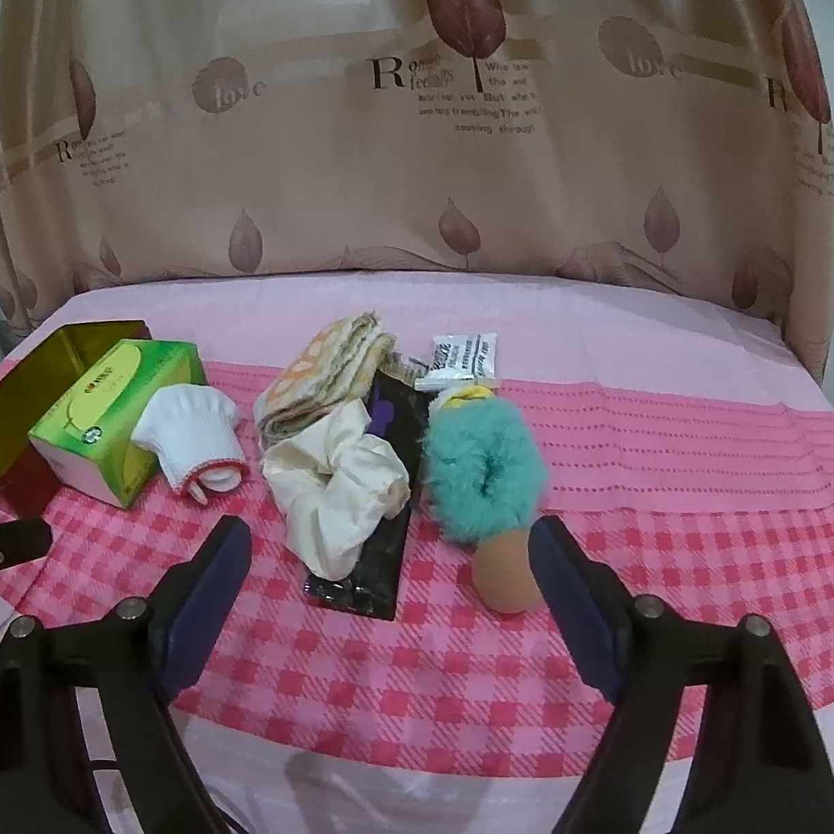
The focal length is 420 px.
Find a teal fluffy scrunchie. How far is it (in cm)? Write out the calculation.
Location: (483, 471)
Opposite edges: (426, 482), (540, 456)
Apparent size = √((540 - 426)² + (482 - 456)²) = 117 px
Physical size ≈ 6.8 cm
Depth = focal length × physical size / apparent size = 420 × 6.8 / 117 = 24.4 cm
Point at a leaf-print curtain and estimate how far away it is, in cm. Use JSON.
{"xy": [394, 149], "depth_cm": 41.8}
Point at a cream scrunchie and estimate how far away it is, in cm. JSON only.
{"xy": [339, 485], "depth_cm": 20.2}
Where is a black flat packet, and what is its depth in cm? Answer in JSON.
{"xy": [380, 546], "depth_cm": 22.0}
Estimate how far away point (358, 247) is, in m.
0.505
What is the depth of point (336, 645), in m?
0.191
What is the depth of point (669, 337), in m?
0.390
